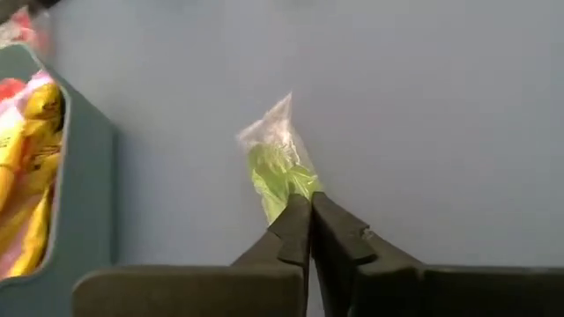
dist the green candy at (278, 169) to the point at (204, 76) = 0.091 m
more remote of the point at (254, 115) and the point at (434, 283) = the point at (254, 115)
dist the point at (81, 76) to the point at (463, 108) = 0.275 m
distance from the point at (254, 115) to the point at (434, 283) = 0.129 m
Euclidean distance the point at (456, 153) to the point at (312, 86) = 0.073 m
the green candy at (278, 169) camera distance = 0.128 m
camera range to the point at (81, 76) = 0.235 m
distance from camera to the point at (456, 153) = 0.109 m
